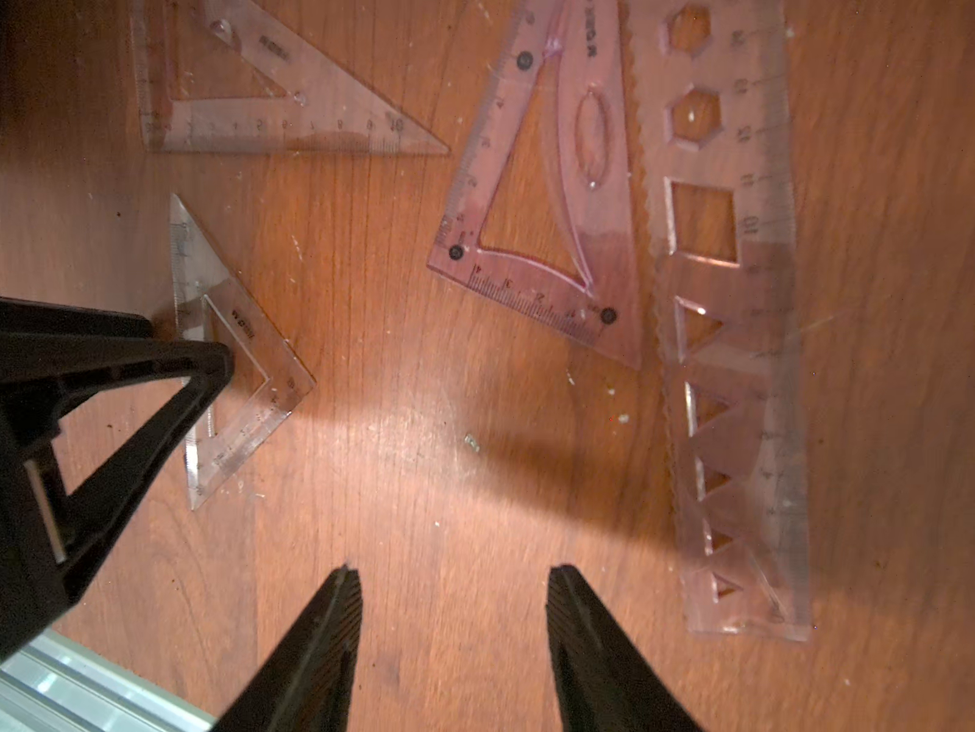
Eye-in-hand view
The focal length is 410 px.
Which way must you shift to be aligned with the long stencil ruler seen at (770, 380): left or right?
right
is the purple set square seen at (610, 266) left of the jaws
no
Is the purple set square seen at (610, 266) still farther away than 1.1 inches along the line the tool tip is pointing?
yes
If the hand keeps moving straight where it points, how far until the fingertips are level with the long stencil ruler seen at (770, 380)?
~3.1 centimeters
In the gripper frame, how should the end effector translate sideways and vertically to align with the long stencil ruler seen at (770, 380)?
right 7.9 centimeters, up 3.6 centimeters
